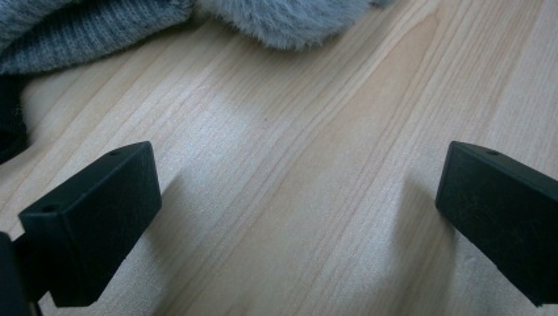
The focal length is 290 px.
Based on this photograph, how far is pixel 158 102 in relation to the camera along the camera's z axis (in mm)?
111

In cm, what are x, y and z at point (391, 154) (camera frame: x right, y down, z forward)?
(4.1, -0.1, 10.3)

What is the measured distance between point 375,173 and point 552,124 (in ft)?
0.241

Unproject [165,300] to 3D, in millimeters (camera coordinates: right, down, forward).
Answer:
(-34, 42, 84)

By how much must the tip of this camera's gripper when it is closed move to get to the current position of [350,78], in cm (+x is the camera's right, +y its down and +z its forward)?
(1.9, -3.4, 0.4)

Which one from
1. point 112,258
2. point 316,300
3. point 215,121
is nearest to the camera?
point 112,258

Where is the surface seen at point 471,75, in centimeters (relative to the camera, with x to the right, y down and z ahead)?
(8.0, -3.4, 11.7)

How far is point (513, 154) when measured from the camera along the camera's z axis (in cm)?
10.4

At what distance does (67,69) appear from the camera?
11.6 cm

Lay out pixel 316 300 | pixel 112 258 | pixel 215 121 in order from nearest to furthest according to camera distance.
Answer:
pixel 112 258 < pixel 316 300 < pixel 215 121

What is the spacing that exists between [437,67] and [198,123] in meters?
0.100

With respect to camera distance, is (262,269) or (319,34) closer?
(262,269)

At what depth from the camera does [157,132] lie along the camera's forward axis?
10.5cm

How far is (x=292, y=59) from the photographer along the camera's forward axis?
11.9 cm

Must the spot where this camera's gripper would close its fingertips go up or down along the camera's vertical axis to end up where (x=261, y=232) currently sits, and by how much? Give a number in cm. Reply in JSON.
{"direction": "down", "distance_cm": 2.2}

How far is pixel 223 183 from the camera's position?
98mm

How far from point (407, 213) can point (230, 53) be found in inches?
3.64

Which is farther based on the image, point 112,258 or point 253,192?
point 253,192

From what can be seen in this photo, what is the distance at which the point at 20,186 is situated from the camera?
97 millimetres

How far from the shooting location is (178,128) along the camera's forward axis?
4.18 inches

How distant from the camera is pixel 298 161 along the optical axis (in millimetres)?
102

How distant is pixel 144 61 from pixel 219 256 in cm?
8.5

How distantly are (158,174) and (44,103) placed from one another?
0.057 metres

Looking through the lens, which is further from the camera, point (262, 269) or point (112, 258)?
point (262, 269)

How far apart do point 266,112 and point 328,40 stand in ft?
0.147

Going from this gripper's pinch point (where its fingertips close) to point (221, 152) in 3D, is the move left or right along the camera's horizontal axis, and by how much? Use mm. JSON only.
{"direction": "left", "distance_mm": 30}

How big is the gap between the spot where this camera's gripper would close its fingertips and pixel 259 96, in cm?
3.1
